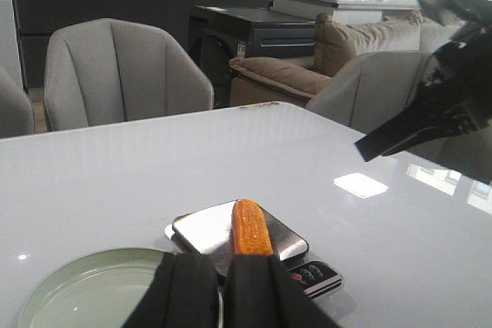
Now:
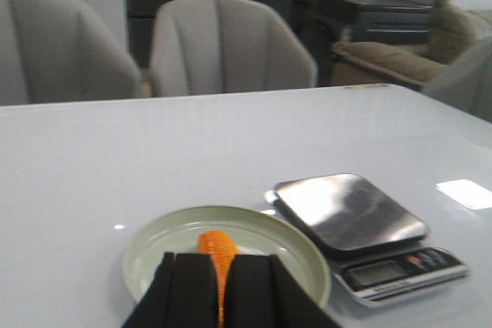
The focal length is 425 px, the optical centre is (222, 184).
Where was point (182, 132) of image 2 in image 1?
[81, 168]
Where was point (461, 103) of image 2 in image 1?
[341, 115]
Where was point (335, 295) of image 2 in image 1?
hidden
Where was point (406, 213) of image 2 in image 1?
[290, 233]
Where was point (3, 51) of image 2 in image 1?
out of view
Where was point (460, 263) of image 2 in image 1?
[335, 273]
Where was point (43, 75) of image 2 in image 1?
out of view
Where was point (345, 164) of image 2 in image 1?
[240, 187]
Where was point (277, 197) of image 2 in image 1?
[175, 232]
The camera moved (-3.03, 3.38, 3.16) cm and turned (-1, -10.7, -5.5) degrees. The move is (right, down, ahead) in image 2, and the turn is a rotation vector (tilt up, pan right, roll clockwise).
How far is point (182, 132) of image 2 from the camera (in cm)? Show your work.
In image 1: (81, 168)
Lens distortion: small
Corrected for the turn = (81, 168) rotated by (1, 10.7, 5.5) degrees = (167, 152)
Parallax in y = 152 - 132 = 20 px
Pixels from centre = 152 - 184 = -32 px
Depth = (focal length * move down - pixels from centre * move ahead) / parallax = (425 * 3.38 - (-32) * 3.16) / 20 = (1436.5 - (-101.12)) / 20 = 1537.62 / 20 = 76.9 cm
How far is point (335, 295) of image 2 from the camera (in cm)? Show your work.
In image 1: hidden, so can't triangulate
Depth ≈ 42.5 cm
